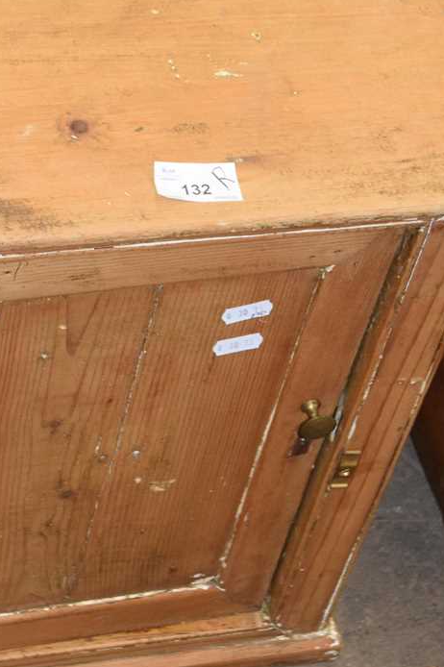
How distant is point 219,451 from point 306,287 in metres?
0.25

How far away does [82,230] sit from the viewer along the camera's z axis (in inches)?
48.2

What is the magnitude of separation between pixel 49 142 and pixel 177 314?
0.22 m

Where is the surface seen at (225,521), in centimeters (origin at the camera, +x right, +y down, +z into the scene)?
(0, 20, 173)

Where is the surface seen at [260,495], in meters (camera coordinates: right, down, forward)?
(0.04, 0.16, 1.69)

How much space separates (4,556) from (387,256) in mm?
539

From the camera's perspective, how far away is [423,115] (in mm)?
1357

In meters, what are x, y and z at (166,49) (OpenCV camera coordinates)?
(-0.05, -0.23, 1.34)

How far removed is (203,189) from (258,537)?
1.95 ft

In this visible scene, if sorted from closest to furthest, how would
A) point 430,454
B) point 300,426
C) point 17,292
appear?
1. point 17,292
2. point 300,426
3. point 430,454

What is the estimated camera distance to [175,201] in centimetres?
126

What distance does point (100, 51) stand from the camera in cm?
133

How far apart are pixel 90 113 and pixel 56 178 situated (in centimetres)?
7

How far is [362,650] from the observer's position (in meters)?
2.02

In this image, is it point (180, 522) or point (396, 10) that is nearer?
point (396, 10)

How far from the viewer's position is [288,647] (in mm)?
1942

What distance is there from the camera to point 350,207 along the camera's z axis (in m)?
1.29

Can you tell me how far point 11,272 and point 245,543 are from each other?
0.59 metres

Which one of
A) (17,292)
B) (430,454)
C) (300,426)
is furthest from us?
(430,454)

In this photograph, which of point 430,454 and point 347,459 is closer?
point 347,459

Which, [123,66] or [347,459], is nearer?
[123,66]

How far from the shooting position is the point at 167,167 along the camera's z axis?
1.27 meters

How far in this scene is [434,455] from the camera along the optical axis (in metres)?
2.10
